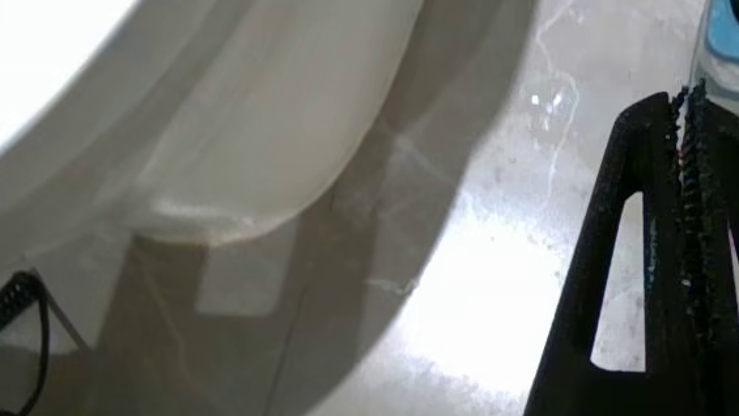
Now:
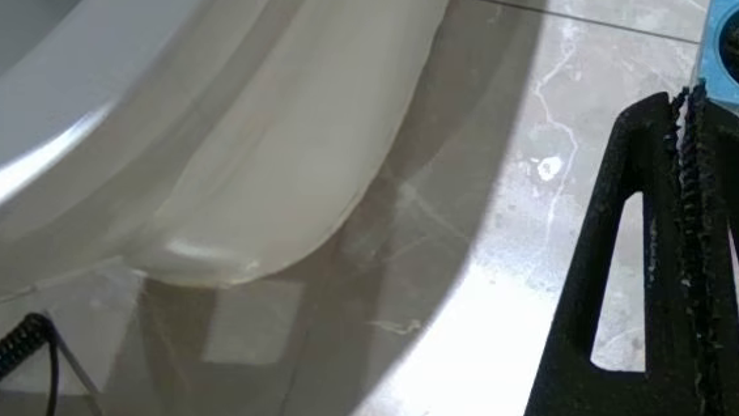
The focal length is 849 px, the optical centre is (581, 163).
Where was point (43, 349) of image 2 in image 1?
[33, 308]
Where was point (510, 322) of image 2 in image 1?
[511, 280]
